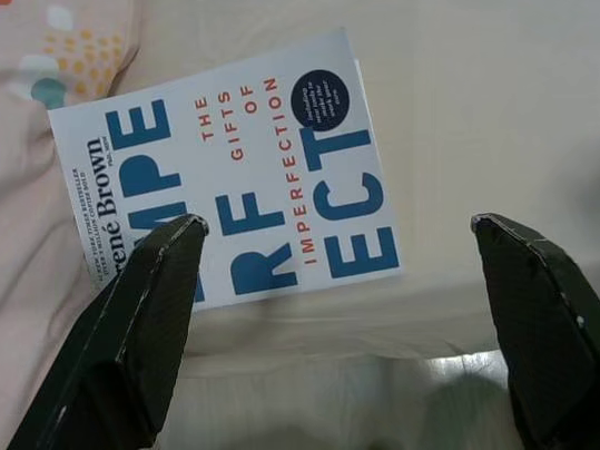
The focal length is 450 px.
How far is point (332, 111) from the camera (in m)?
0.257
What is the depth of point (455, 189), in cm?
28.3
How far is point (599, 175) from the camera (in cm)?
27.3
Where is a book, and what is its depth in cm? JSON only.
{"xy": [257, 144], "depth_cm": 27.2}
